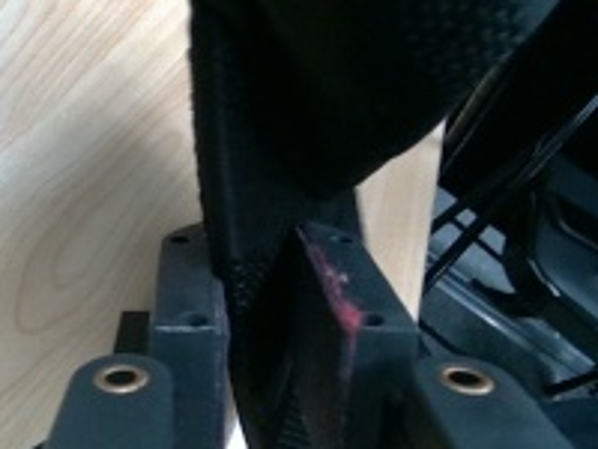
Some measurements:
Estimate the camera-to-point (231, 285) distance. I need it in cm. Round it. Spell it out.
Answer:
Ten centimetres
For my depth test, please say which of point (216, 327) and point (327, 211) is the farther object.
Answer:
Point (327, 211)
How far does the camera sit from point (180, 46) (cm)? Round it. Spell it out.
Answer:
Thirty-three centimetres
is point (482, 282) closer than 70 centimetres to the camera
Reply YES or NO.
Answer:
NO
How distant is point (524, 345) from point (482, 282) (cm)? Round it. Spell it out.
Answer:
Forty-nine centimetres
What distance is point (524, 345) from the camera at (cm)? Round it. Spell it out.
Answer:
One hundred fifty-two centimetres
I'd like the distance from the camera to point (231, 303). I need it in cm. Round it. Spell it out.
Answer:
Eleven centimetres
